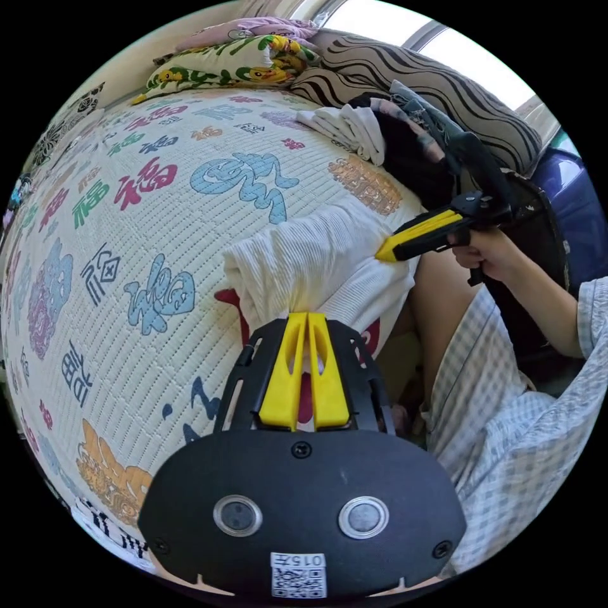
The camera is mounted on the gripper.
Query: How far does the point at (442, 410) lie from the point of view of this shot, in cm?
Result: approximately 22.8 cm
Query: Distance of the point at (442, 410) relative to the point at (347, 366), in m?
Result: approximately 0.305 m
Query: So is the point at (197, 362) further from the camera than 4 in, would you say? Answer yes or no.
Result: yes
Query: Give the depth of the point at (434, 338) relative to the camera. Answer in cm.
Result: approximately 29.1 cm
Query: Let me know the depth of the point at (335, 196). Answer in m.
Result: approximately 0.282 m
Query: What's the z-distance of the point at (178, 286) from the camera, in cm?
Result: approximately 17.1 cm
